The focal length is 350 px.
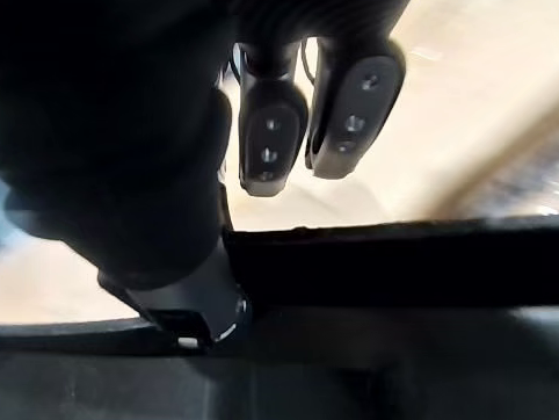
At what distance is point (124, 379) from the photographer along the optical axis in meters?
0.12

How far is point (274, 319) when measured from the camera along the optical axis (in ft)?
0.39

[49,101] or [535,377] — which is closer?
[49,101]

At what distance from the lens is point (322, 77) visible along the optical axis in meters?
0.09

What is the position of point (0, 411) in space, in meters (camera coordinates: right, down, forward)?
(-0.116, 0.085, 0.132)

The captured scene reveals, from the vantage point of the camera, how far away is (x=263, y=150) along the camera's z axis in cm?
9.6

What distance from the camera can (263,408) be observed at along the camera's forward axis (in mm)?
111

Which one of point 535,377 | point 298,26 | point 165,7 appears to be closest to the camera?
point 165,7

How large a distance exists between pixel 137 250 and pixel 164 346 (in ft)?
0.21

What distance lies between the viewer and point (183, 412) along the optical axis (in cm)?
11.5

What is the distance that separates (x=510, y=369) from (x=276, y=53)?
0.11 meters

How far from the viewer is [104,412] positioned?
0.399 ft

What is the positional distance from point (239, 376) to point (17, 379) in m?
0.09

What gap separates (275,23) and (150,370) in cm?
11.7

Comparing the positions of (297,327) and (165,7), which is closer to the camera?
(165,7)

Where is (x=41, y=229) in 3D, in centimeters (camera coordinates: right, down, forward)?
(-4.2, 0.3, 5.7)

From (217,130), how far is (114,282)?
0.142ft

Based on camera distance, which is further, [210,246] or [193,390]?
[193,390]

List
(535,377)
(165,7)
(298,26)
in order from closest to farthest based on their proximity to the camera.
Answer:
(165,7) → (298,26) → (535,377)

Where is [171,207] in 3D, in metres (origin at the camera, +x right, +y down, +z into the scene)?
(-0.020, -0.001, 0.063)

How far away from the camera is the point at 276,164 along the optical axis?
0.330 feet

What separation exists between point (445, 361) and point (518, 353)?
0.77 inches

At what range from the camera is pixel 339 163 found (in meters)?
0.11
